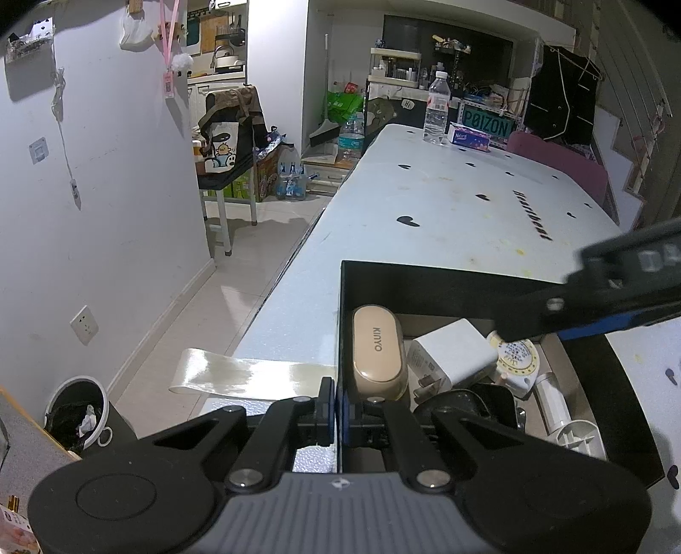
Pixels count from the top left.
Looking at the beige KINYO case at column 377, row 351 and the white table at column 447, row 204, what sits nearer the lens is the beige KINYO case.
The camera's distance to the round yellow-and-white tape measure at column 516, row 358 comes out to 216mm.
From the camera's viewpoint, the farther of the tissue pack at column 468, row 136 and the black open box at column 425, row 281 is the tissue pack.
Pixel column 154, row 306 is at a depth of 1068mm.
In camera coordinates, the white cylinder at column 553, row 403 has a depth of 186mm.
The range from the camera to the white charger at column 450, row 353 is 202mm.
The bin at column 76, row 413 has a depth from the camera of 646mm.
